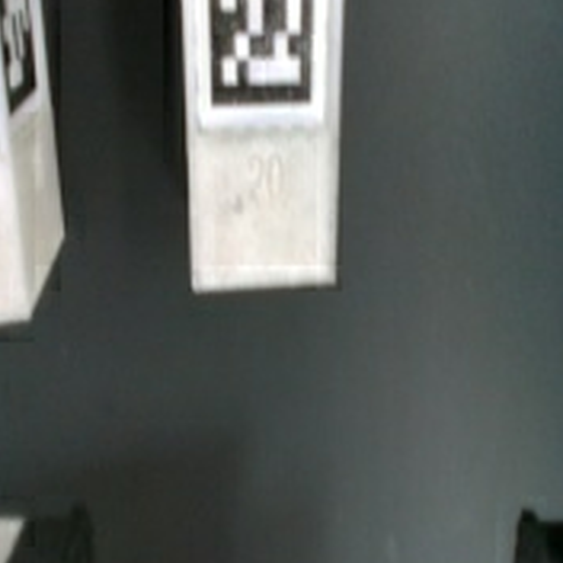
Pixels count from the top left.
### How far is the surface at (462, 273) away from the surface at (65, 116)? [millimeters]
Straight line: 109 millimeters.

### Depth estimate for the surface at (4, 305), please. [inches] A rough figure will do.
The depth is 4 inches.

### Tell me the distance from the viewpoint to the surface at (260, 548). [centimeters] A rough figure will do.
Roughly 15 centimeters.

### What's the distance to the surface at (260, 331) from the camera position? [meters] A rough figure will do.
Around 0.14 meters.

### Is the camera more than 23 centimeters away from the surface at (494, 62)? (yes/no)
no

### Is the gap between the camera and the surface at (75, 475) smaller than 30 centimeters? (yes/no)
yes

